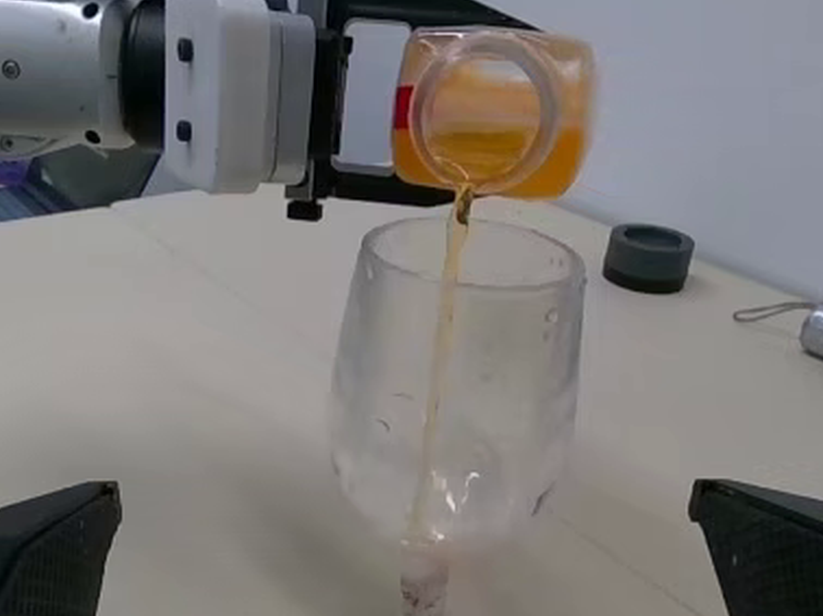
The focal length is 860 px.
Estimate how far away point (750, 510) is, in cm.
9.1
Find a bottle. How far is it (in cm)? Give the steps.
Position in the image: (493, 105)
Endpoints: (397, 101), (588, 120)
Apparent span = √((588 − 397)² + (120 − 101)²) = 192 px
Real span ≈ 5.5 cm
Distance = focal length × real span ÷ apparent span = 860 × 5.5 ÷ 192 = 24.6 cm
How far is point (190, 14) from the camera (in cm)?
23.2
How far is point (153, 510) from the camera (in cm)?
41.3
